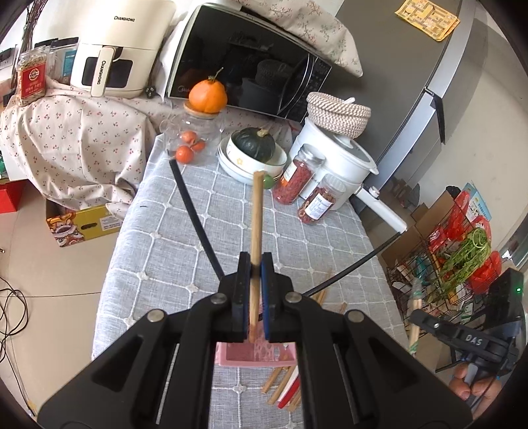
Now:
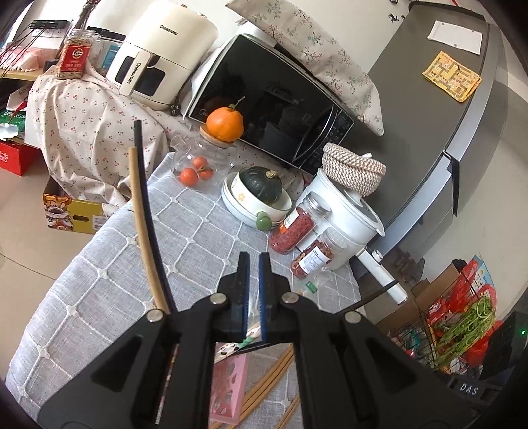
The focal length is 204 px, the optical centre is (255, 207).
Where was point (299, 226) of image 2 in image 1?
[299, 178]
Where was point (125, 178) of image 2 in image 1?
[121, 172]
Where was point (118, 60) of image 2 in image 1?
[79, 64]
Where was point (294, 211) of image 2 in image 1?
[292, 164]
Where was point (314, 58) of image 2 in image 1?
[283, 14]
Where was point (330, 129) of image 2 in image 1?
[310, 77]
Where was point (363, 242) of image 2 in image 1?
[359, 181]
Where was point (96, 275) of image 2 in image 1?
[138, 280]
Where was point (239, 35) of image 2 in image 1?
[202, 6]
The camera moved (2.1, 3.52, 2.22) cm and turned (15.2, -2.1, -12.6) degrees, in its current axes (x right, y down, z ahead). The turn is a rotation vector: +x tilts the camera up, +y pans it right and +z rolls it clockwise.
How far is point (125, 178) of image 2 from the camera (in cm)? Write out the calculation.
Same point in image 1: (121, 172)
Lens distortion: too large to triangulate
Depth ≈ 46.9 cm
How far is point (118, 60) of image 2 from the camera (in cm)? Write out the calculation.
Same point in image 1: (79, 64)
Lens distortion: too large to triangulate
Depth ≈ 32.6 cm
